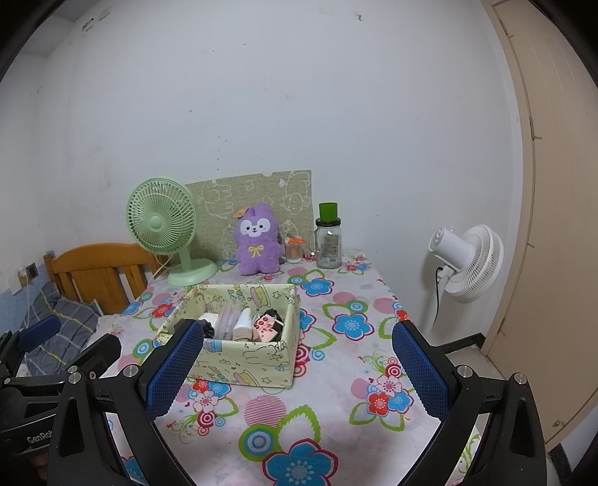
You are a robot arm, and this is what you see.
Using pixel coordinates with the origin at the top-left corner, does the purple plush toy have a smaller x value than the green desk fan?
no

Which side of the image centre is crowded by the green desk fan, left or right?
left

